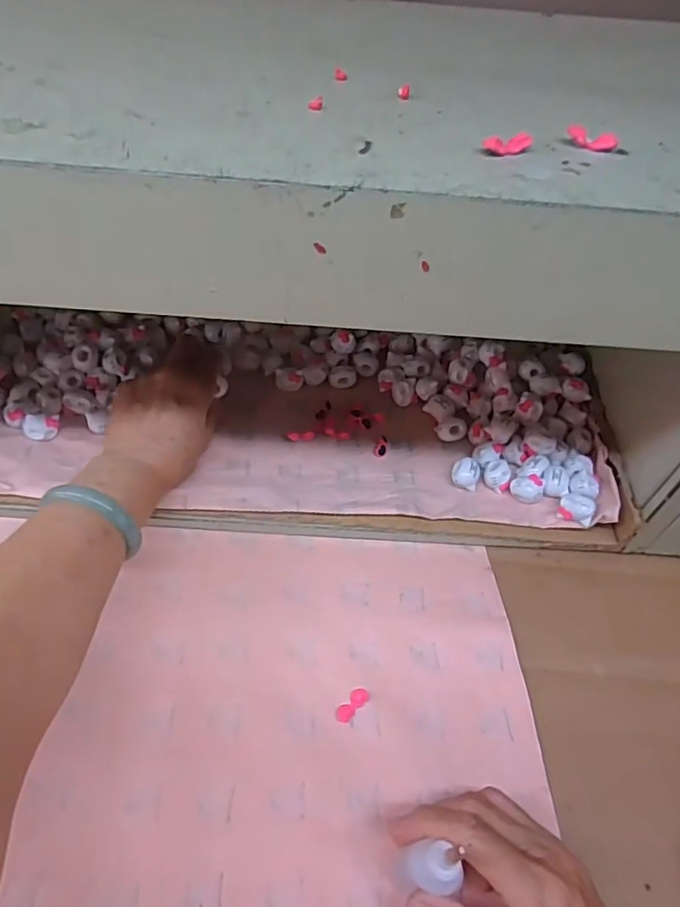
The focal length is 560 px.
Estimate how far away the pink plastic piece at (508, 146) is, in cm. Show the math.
Endpoints: (481, 148), (532, 141)
Real span: about 2.3 cm
Apparent span = sqrt((532 - 481)^2 + (148 - 141)^2) = 51 px
Distance = focal length * real span / apparent span = 560 * 2.3 / 51 = 25.3 cm
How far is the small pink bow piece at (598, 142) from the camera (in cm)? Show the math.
Endpoints: (566, 133), (618, 145)
Real span: about 2.5 cm
Apparent span = sqrt((618 - 566)^2 + (145 - 133)^2) = 53 px
Distance = focal length * real span / apparent span = 560 * 2.5 / 53 = 26.4 cm
